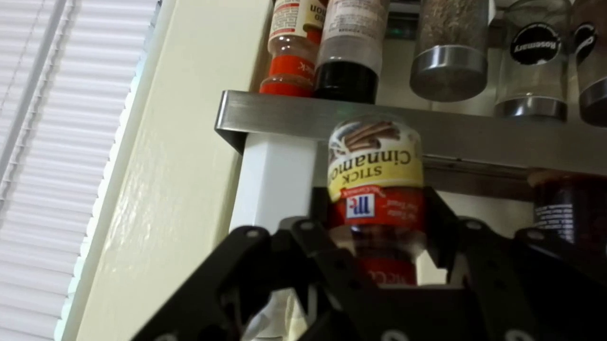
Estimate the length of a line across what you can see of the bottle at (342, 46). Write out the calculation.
Physical span ~ 4.0 cm
Edges: (320, 44), (382, 52)
Span in the image = sqrt((382 - 320)**2 + (52 - 44)**2) = 63 px
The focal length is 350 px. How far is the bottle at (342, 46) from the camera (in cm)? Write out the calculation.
Depth = focal length * physical span / span in the image = 350 * 4.0 / 63 = 22.2 cm
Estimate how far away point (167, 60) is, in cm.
28.7
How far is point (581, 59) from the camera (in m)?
0.224
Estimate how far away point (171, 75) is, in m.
0.283
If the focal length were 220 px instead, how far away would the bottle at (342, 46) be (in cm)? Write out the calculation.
Depth = focal length * physical span / span in the image = 220 * 4.0 / 63 = 14.0 cm
